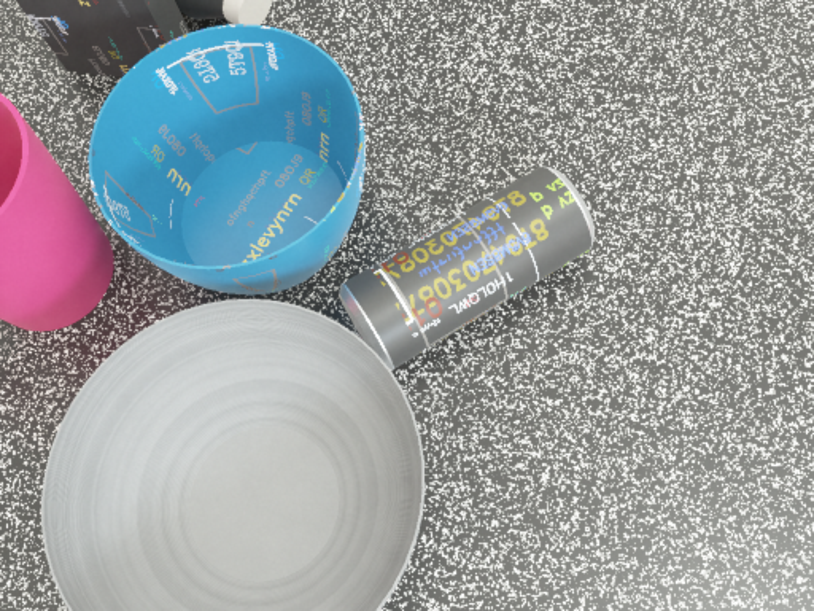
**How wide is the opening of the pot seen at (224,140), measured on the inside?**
Approx. 0.138 metres

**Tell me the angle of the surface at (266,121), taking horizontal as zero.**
Approx. 70 deg

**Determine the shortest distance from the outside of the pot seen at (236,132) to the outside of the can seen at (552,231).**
Approx. 0.016 metres

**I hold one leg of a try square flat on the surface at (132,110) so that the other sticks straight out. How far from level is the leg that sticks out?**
Approx. 7 deg

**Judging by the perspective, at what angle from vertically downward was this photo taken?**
Approx. 21 deg

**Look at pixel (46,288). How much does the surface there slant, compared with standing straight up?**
Approx. 5 deg

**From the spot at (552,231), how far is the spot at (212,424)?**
Approx. 0.207 metres

